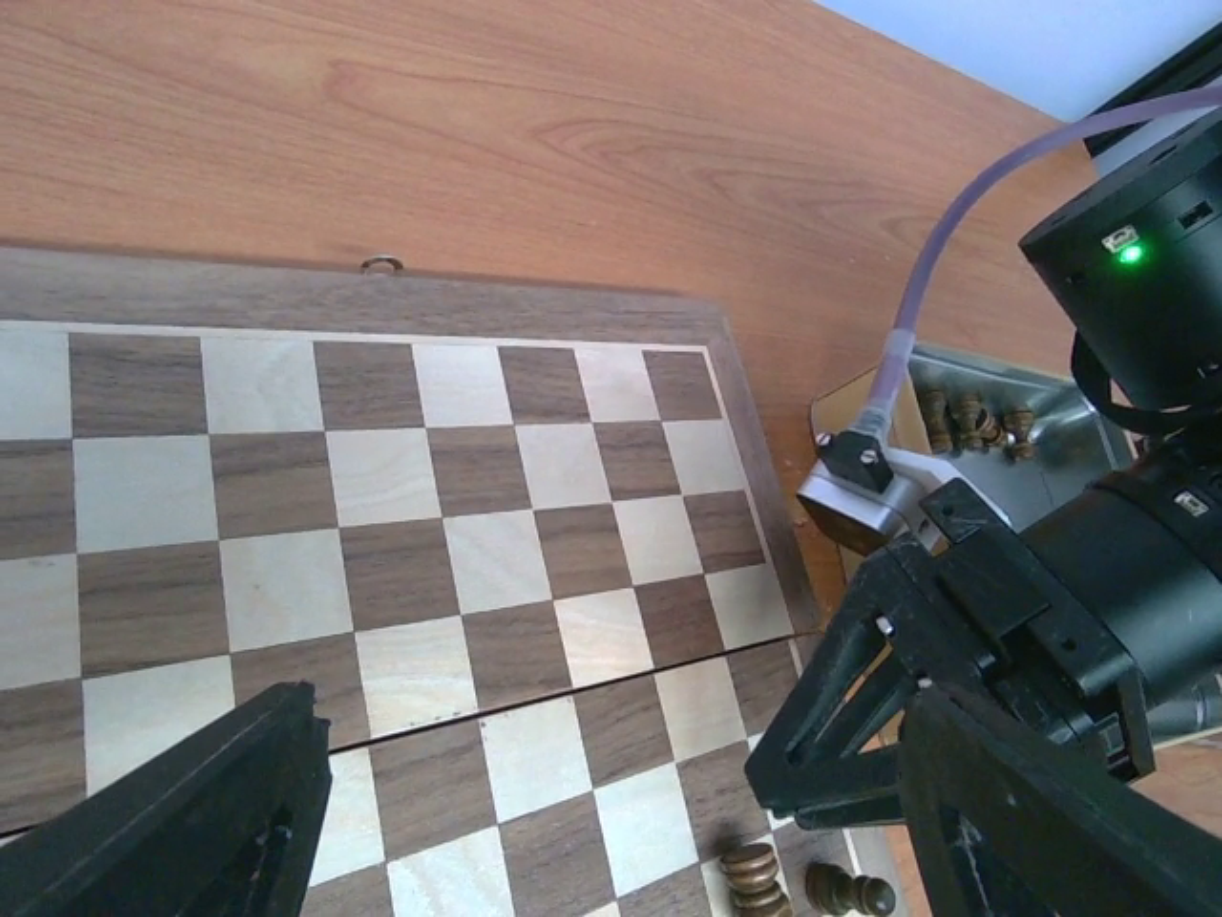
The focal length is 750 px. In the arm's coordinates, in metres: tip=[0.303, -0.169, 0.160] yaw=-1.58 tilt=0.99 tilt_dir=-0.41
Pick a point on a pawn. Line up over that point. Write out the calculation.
Pawn: pixel (749, 868)
Spot straight below the gripper: (373, 775)
Offset right in the image ~ 0.115 m
Offset up in the image ~ -0.024 m
Image right, in the arm's axes = (cos(yaw), sin(yaw)) = (cos(-1.58), sin(-1.58)) = (-0.009, -1.000)
Image up, in the arm's axes = (-sin(yaw), cos(yaw)) = (1.000, -0.009)
Move = offset right * image right + offset up * image up = 0.115 * (-0.009, -1.000) + (-0.024) * (1.000, -0.009) = (-0.025, -0.115) m
New position = tip + move = (0.303, -0.169) + (-0.025, -0.115) = (0.278, -0.284) m
Distance to move = sqrt((-0.025)**2 + (-0.115)**2) = 0.118 m
Lined up to begin with (within 0.02 m)? 0.118 >= 0.02, so no
